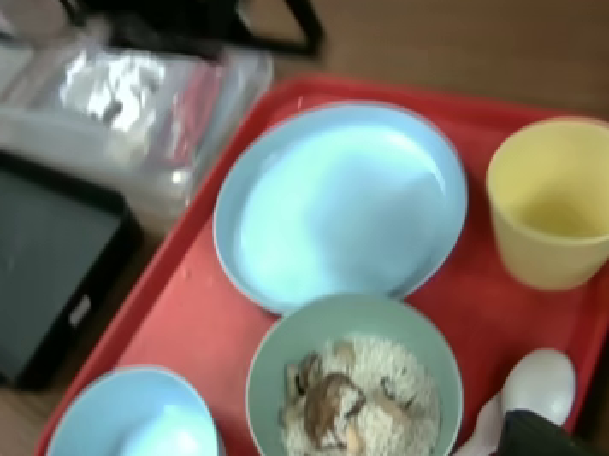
Prompt: Taking the green bowl at column 344, row 316 as the fixed target, in which direction, right or left, must the red plastic serving tray at column 189, row 327 travel within the frame?
a. right
b. left
Response: a.

Prompt: Is 0.4 m forward too short, in the sense that the gripper's fingertips would stop short of the green bowl at column 344, row 316?
a. No
b. Yes
Response: a.

